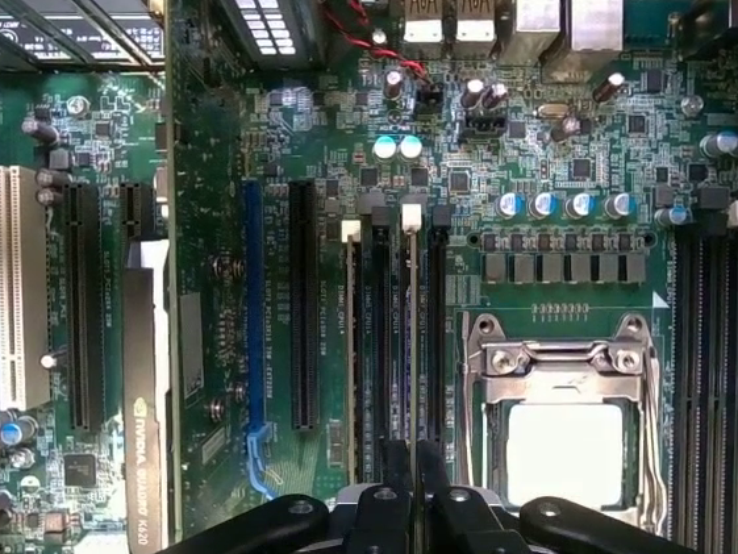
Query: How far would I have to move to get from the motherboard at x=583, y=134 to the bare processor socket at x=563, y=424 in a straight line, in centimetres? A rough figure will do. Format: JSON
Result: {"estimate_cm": 11}
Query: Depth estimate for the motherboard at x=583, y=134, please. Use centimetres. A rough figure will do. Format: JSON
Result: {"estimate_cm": 19}
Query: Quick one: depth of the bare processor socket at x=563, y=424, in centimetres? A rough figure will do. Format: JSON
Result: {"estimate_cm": 19}
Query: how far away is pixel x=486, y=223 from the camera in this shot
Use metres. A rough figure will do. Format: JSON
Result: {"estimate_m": 0.19}
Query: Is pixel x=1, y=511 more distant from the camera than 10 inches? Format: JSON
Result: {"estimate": false}
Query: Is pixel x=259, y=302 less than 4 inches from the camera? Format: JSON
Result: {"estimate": false}
